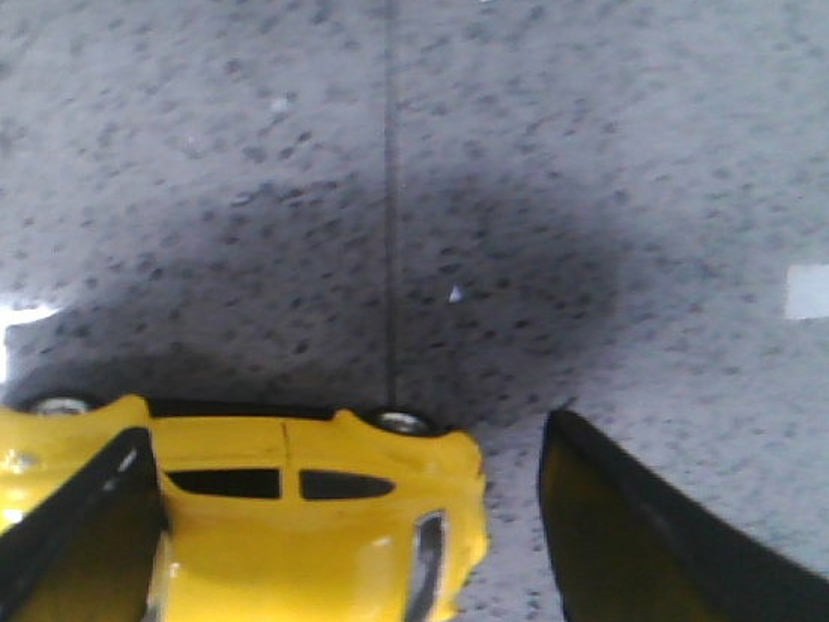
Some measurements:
In tool coordinates, the vertical delta from the gripper's pointing axis to the yellow beetle is 8 millimeters down.
The lateral move that lines the hand up with the yellow beetle is 6 millimeters left.
The depth of the yellow beetle is 118 millimeters.
